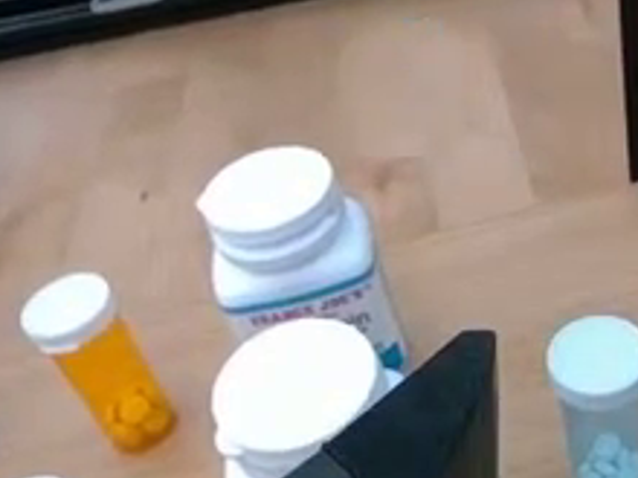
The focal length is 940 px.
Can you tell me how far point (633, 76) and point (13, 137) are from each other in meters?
0.408

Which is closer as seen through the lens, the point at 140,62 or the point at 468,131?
the point at 468,131

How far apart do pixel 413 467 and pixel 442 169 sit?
414mm

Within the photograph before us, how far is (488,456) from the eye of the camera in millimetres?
91

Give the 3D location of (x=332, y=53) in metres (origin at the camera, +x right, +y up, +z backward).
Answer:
(0.010, 0.117, -0.600)

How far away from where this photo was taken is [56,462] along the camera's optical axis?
13.42 inches

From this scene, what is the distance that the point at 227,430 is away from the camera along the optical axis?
21.8cm

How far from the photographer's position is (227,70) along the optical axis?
61.5 centimetres

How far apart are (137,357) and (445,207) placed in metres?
0.190

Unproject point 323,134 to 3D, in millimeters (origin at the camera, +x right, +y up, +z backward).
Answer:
(4, 58, -533)

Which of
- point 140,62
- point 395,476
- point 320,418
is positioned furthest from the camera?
point 140,62

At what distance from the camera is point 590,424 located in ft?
0.764

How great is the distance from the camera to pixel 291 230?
0.272 metres

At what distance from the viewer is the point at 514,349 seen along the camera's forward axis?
0.319 metres

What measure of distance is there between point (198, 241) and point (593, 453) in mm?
282

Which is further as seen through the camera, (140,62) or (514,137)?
(140,62)

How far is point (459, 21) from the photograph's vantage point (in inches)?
23.28

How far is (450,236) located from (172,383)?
11.7 cm

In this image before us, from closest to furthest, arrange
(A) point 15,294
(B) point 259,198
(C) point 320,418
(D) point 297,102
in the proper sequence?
(C) point 320,418
(B) point 259,198
(A) point 15,294
(D) point 297,102

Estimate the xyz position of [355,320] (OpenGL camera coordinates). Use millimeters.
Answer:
(12, -25, -293)

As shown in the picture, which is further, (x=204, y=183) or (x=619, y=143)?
(x=204, y=183)

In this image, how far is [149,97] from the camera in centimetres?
61.2

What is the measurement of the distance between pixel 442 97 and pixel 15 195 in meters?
0.243
